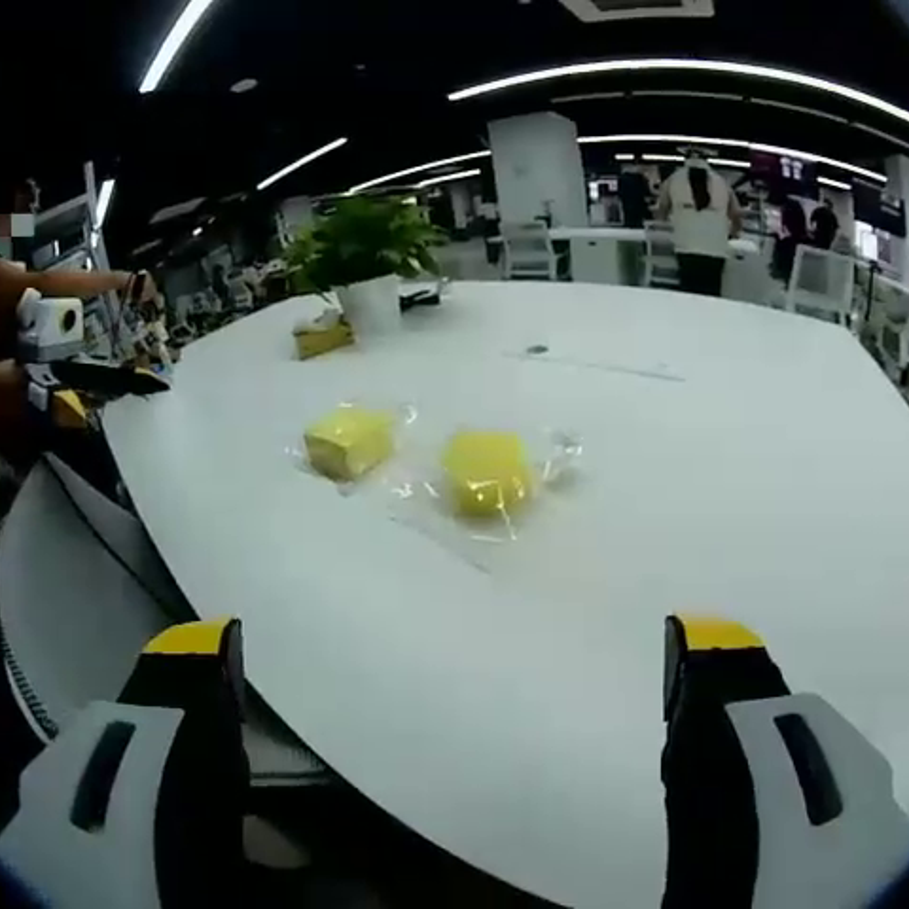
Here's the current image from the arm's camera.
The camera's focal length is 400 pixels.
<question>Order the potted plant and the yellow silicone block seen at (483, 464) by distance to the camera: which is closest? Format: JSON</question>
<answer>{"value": "yellow silicone block"}</answer>
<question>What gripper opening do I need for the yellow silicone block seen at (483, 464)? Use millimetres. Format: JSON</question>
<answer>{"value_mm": 67}</answer>
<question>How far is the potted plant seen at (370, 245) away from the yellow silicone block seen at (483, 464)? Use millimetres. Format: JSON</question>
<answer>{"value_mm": 657}</answer>
